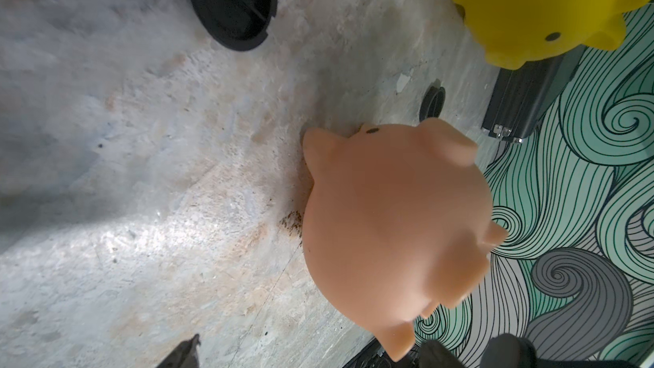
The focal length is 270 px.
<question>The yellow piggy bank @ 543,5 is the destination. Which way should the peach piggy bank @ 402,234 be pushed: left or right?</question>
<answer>right</answer>
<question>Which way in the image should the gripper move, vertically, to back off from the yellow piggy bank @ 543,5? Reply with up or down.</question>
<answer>down</answer>
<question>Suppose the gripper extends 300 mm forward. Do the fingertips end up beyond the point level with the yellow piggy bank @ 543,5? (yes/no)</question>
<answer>Yes</answer>
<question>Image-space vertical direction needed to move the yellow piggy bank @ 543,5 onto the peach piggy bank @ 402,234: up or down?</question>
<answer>down</answer>
